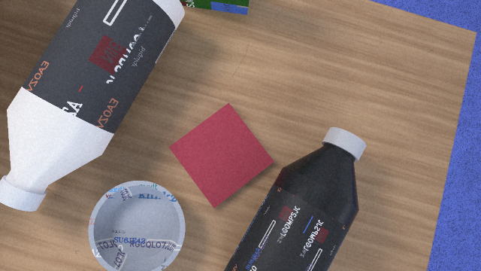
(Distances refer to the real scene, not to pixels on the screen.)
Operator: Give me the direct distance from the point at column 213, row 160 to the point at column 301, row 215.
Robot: 9.1 centimetres
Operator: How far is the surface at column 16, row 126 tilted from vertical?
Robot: 54°
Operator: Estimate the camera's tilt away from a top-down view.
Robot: 7°
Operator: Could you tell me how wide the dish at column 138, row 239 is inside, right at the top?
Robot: 6.5 centimetres
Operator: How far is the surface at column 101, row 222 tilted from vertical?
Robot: 23°
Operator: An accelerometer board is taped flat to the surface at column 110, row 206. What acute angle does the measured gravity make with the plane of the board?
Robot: 25°
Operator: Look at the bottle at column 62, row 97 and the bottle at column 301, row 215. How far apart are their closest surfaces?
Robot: 12.3 centimetres
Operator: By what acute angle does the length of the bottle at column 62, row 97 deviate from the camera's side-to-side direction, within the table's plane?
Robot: 62°
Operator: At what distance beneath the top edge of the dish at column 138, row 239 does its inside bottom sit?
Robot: 1.7 centimetres
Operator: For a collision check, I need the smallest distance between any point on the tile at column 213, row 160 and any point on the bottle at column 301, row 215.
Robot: 1.4 centimetres
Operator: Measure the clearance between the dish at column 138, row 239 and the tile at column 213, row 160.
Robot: 2.2 centimetres
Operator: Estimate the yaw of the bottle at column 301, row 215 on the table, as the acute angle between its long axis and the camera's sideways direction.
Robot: 59°
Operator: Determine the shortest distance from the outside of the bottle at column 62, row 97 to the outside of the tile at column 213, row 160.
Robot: 4.2 centimetres
